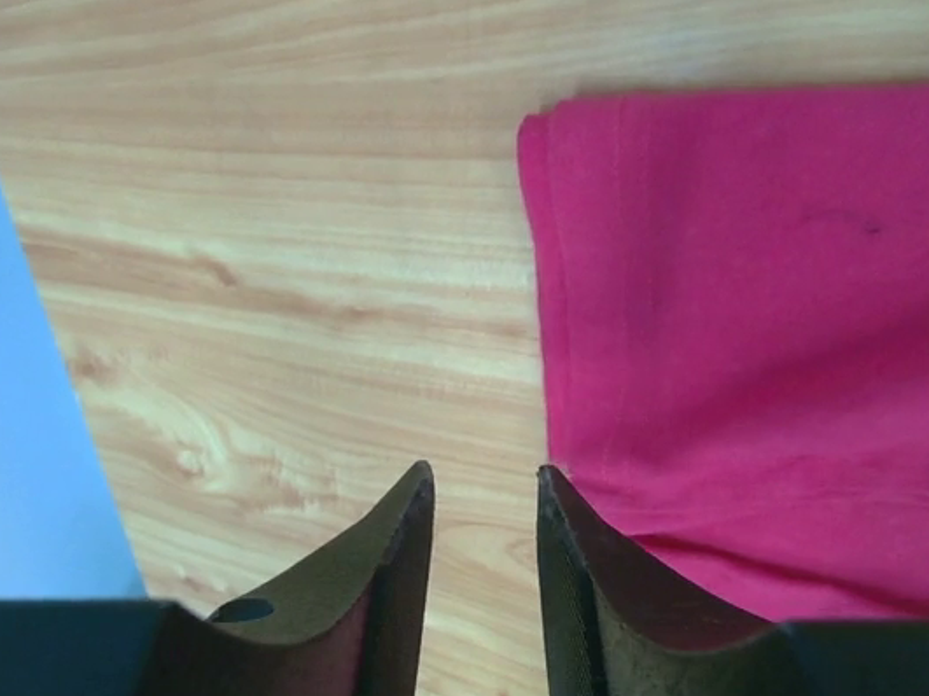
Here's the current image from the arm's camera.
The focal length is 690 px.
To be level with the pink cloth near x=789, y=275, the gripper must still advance 41 millimetres.
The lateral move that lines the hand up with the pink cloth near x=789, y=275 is 71 millimetres right.
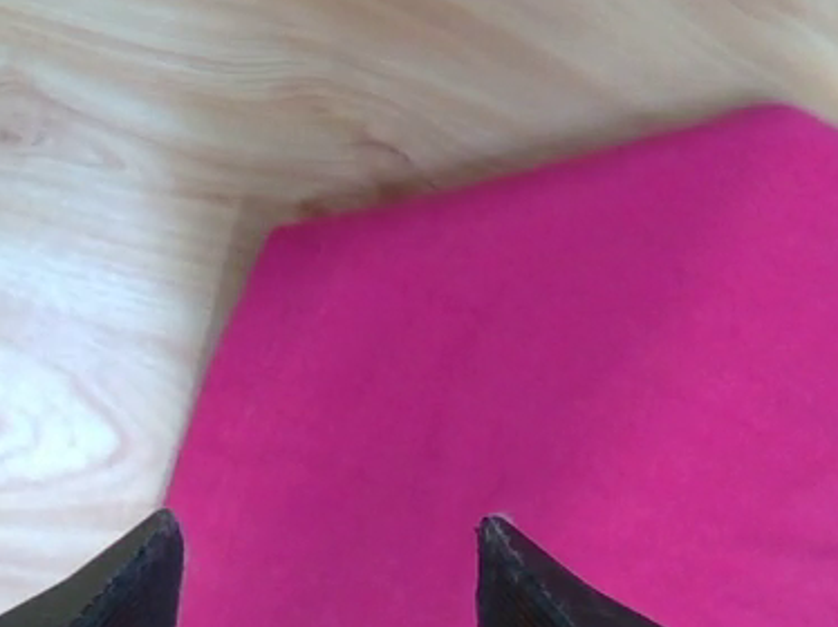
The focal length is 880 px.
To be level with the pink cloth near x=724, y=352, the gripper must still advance 91 millimetres.
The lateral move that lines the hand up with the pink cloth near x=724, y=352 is 110 millimetres right.
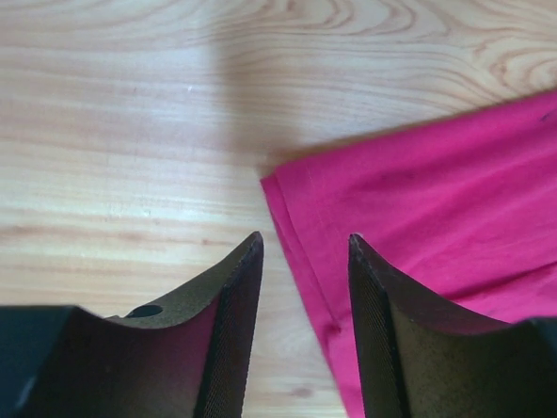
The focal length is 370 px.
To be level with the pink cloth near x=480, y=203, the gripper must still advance 55 millimetres.
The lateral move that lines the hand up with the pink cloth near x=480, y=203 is 103 millimetres right.
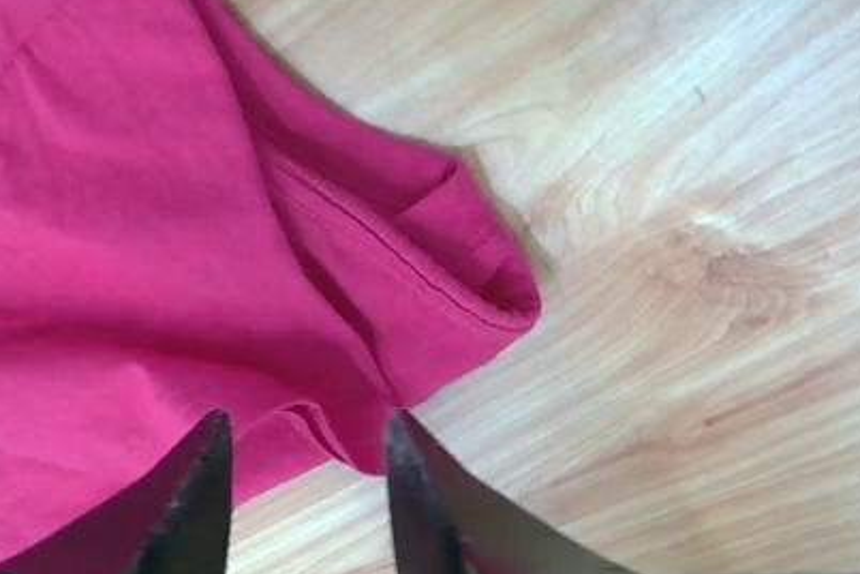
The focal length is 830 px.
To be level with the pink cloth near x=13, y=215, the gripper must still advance 106 millimetres.
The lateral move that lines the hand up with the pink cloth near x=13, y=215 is 91 millimetres left.
